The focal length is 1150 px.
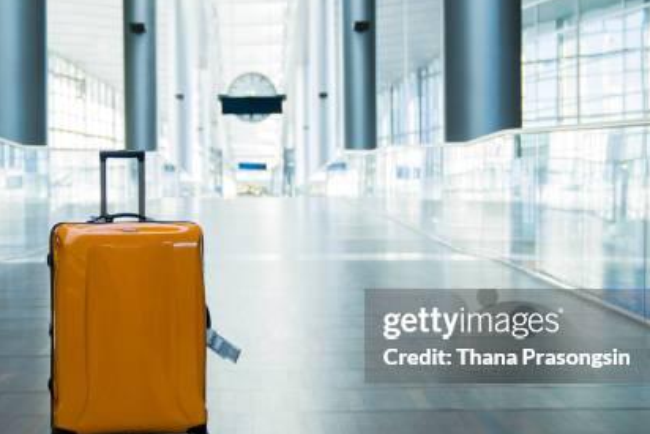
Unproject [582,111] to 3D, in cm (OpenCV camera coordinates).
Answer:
(648, -266, 2932)

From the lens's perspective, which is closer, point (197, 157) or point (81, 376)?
point (81, 376)

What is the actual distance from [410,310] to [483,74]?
7303 millimetres

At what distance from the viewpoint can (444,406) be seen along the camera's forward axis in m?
5.04

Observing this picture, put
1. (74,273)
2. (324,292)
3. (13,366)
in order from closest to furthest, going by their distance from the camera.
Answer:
1. (74,273)
2. (13,366)
3. (324,292)

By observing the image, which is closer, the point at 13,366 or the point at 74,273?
the point at 74,273

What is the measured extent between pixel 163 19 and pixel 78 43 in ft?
15.0

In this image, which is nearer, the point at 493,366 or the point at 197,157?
the point at 493,366

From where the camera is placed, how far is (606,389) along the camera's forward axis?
5477mm

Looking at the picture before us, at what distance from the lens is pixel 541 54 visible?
3302 centimetres

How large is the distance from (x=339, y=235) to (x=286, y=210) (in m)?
9.79

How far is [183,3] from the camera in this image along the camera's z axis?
44.3m

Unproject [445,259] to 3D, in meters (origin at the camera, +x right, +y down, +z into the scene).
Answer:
(1.30, 0.46, 12.53)

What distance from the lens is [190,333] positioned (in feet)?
13.3

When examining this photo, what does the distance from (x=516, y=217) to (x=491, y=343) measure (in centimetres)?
438

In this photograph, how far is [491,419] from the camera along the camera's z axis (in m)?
4.77

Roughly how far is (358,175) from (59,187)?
14.9 metres

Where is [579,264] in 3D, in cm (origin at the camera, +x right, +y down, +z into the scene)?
(198, 37, 905)

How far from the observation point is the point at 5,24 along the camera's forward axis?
1475 cm

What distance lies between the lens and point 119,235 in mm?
4012

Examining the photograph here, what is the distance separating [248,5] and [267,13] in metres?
2.25

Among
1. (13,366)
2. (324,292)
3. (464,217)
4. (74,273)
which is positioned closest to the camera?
(74,273)

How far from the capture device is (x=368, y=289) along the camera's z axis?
9447 millimetres
